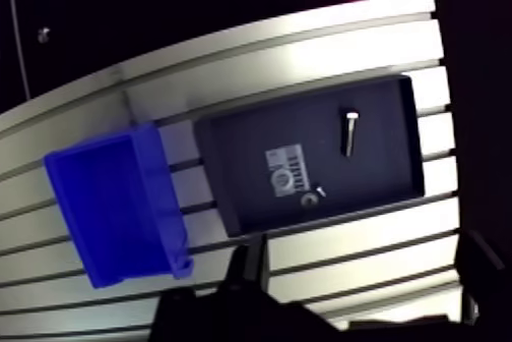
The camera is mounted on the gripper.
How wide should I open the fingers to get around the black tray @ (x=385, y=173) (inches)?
5 in, roughly.
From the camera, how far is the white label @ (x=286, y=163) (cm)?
The white label @ (x=286, y=163) sits about 39 cm away.
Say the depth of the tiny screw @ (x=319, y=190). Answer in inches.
Approximately 16 in.
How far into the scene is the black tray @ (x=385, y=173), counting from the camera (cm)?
The camera is 40 cm from the black tray @ (x=385, y=173).
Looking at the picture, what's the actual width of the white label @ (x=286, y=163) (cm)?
It's about 3 cm across.
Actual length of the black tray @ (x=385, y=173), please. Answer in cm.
Maybe 21 cm.
